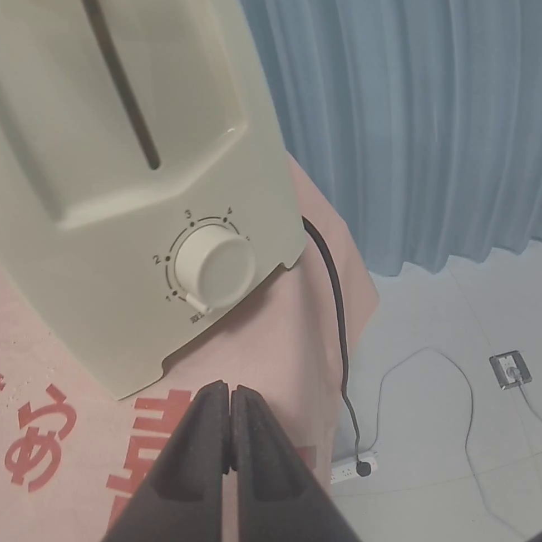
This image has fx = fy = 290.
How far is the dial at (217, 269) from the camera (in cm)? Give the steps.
Actual size: about 3.1 cm
Edge pixels: (199, 227), (232, 304)
Apparent size = sqrt((232 - 199)^2 + (304 - 227)^2) = 84 px
Distance from the camera = focal length * actual size / apparent size = 290 * 3.1 / 84 = 10.7 cm
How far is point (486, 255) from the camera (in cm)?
90.7
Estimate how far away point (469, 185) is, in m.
0.783
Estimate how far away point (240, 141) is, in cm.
10.9
